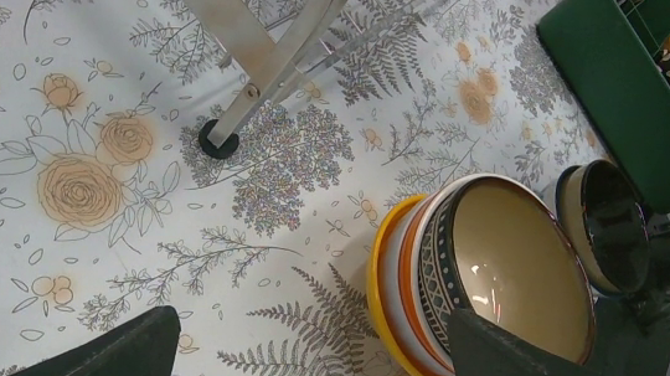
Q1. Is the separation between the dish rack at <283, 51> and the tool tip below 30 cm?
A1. yes

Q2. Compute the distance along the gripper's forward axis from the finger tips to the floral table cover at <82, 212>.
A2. About 9.1 cm along the axis.

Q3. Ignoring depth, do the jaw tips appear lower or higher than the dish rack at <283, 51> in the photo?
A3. In the photo, the jaw tips appear lower than the dish rack at <283, 51>.

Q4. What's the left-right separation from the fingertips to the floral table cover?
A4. 11.6 cm left to line up with the floral table cover.

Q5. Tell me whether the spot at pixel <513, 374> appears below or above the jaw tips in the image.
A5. The spot at pixel <513, 374> appears below the jaw tips in the image.

